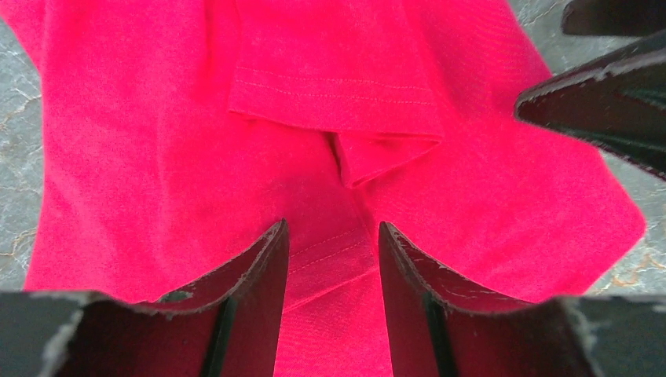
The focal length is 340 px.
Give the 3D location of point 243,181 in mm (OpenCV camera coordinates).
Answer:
(-42, -4, 149)

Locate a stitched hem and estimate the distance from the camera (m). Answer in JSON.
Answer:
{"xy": [331, 255], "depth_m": 0.159}

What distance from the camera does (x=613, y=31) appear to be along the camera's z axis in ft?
0.487

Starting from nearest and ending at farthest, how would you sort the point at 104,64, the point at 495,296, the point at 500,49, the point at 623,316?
the point at 623,316
the point at 495,296
the point at 104,64
the point at 500,49

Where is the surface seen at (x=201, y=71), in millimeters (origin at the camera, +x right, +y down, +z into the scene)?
(-59, -51, 145)

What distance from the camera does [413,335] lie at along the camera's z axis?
80 mm

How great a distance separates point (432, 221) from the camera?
0.175 meters

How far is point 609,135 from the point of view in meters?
0.117

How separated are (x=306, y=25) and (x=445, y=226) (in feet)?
0.388

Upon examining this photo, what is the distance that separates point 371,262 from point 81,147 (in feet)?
0.465

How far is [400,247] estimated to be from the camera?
0.109 metres

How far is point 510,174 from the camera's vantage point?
17.4 centimetres

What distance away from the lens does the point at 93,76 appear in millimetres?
144

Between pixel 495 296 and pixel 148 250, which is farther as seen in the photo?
pixel 148 250

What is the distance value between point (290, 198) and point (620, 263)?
0.186m

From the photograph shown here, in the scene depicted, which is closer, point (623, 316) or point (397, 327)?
point (623, 316)

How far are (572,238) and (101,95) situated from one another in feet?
0.790

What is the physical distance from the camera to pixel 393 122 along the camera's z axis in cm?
15.3
